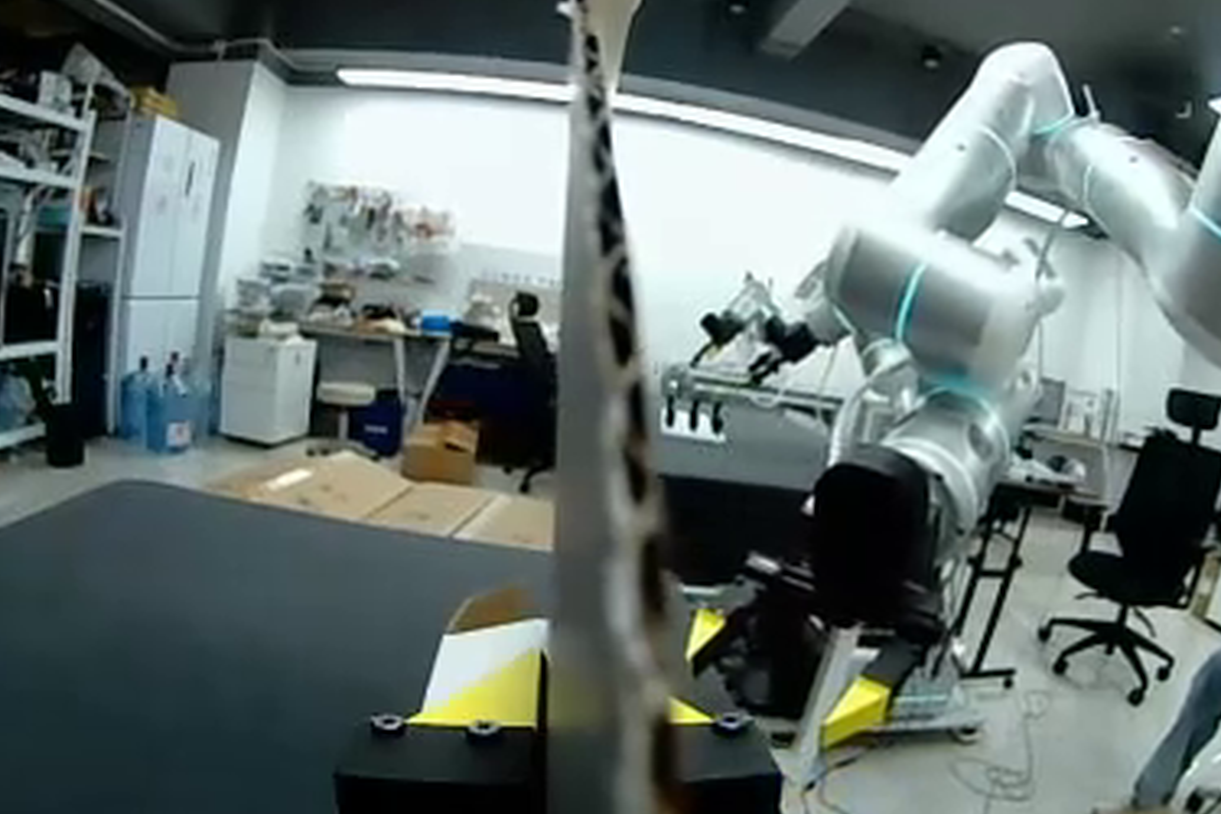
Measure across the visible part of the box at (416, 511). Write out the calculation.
Actual size ≈ 23.0 cm
Edges: (376, 511), (477, 511)
Size in the image = 477 - 376 = 101 px
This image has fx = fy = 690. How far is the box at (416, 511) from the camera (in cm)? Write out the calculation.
Distance from the camera = focal length × actual size / size in the image = 690 × 23.0 / 101 = 157.1 cm
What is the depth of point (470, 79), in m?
4.69
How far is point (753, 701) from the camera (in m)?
1.65
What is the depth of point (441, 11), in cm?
428.5
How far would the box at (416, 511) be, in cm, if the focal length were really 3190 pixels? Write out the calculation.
Distance from the camera = focal length × actual size / size in the image = 3190 × 23.0 / 101 = 726.4 cm
